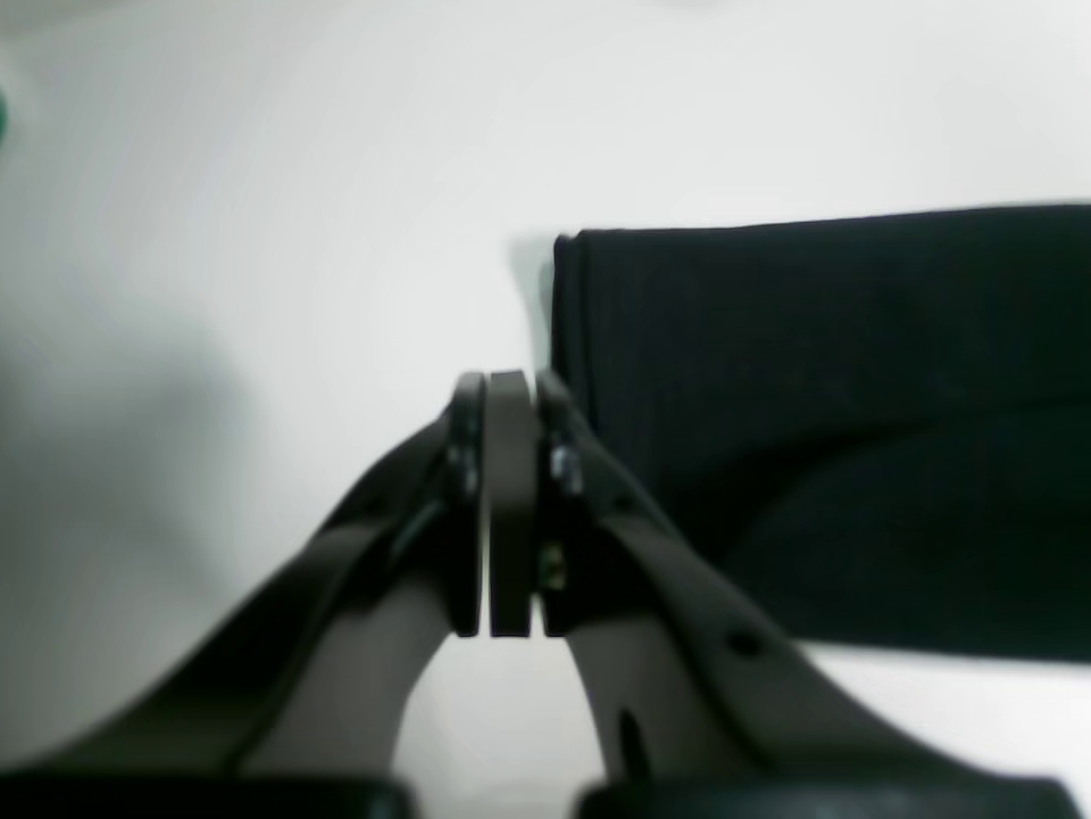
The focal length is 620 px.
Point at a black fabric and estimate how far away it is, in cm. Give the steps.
Location: (894, 394)
Edges: (884, 217), (884, 645)
Apparent size = 645 - 217 = 428 px
True size ~ 15.8 cm
Distance from the camera = focal length * true size / apparent size = 620 * 15.8 / 428 = 22.9 cm
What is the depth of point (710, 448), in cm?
23.7
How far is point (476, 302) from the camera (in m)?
0.262
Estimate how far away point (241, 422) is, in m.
0.262
